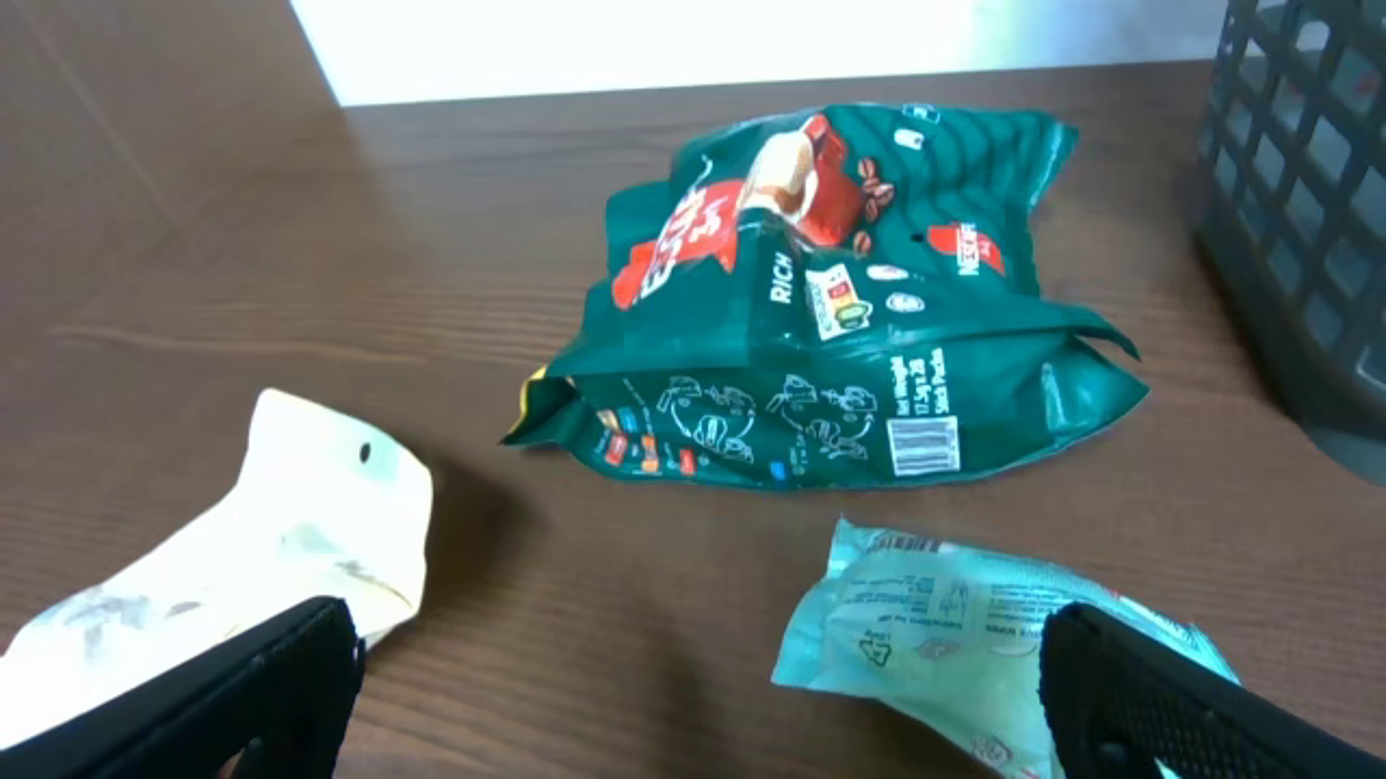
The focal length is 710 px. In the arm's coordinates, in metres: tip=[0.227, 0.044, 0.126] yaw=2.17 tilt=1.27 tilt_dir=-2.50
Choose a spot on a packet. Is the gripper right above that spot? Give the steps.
Packet: at (826, 345)
Spot straight below the gripper: below the image
Gap right in the image ~ 0.034 m
Gap up in the image ~ 0.133 m
Image right, in the arm's axes = (cos(yaw), sin(yaw)) = (cos(2.17), sin(2.17)) = (-0.564, 0.826)
Image up, in the arm's axes = (-sin(yaw), cos(yaw)) = (-0.826, -0.564)
Move = gap right * image right + gap up * image up = 0.034 * (-0.564, 0.826) + 0.133 * (-0.826, -0.564) = (-0.129, -0.047) m
New position = tip + move = (0.227, 0.044) + (-0.129, -0.047) = (0.098, -0.003) m
Length of the move = sqrt((-0.129)**2 + (-0.047)**2) = 0.137 m
Lined up (within 0.02 m)? 0.137 >= 0.02, so no
